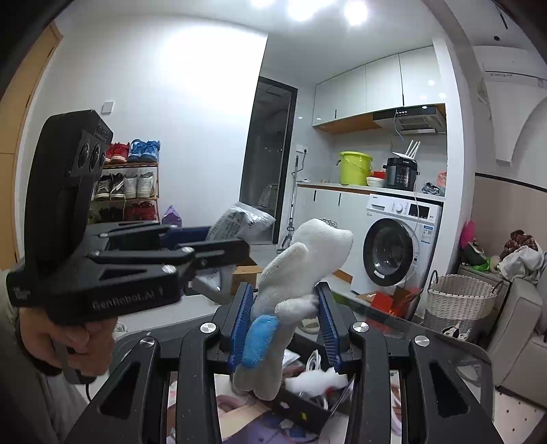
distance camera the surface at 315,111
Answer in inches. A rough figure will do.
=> 91 in
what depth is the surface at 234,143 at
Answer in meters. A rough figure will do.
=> 1.46 m
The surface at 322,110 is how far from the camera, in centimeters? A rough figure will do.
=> 221 cm
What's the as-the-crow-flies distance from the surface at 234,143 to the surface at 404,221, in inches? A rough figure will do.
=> 53 in
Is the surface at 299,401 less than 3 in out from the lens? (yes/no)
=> no
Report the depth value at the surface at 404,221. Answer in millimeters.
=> 1227 mm
